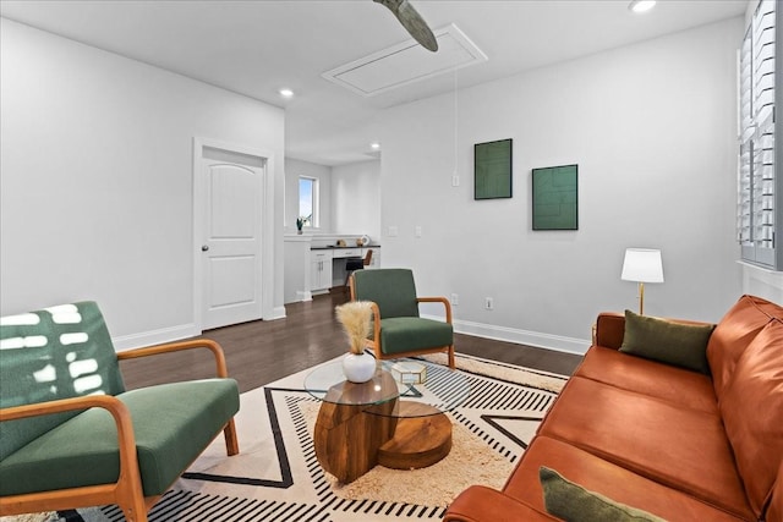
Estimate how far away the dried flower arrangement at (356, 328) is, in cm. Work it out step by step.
Opposite edges: (355, 300), (356, 354)
Physical size ~ 26.3 cm
Apparent size = sqrt((356 - 355)**2 + (354 - 300)**2) = 54 px
Focal length ~ 380 px
Depth = focal length * physical size / apparent size = 380 * 26.3 / 54 = 185.1 cm
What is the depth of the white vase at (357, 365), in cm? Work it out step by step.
Opposite edges: (342, 367), (376, 367)
Physical size ~ 16.4 cm
Apparent size = 376 - 342 = 34 px
Depth = focal length * physical size / apparent size = 380 * 16.4 / 34 = 183.3 cm
